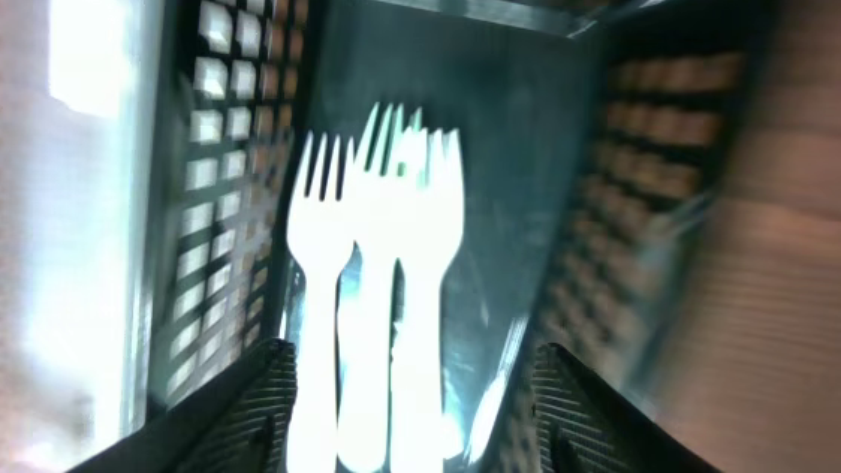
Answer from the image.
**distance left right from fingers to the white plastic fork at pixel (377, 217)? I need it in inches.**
The left/right displacement of the white plastic fork at pixel (377, 217) relative to the tool tip is 0.6 in left.

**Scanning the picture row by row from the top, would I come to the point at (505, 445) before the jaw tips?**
No.

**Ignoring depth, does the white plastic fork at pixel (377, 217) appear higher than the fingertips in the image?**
Yes.

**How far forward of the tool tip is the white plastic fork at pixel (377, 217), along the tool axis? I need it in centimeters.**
Moving straight along its axis, the tool tip reaches the level of the white plastic fork at pixel (377, 217) after 11.0 cm.

